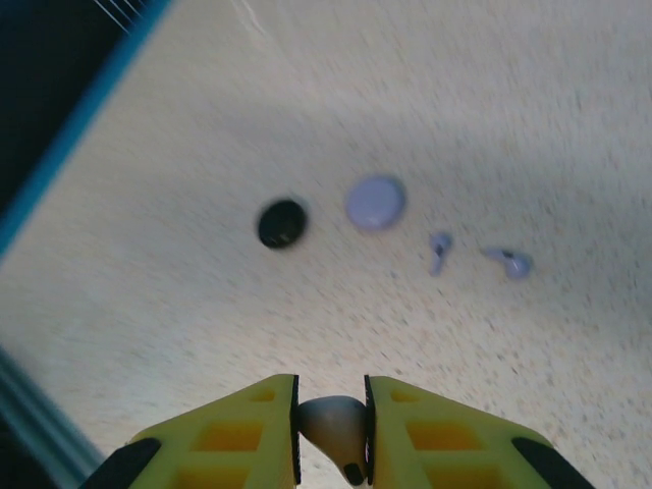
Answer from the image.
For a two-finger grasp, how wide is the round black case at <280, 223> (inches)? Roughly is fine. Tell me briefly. About 2 inches across.
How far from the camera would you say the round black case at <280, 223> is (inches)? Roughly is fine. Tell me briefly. Maybe 14 inches.
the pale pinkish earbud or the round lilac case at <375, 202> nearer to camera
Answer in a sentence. Pretty sure it's the pale pinkish earbud.
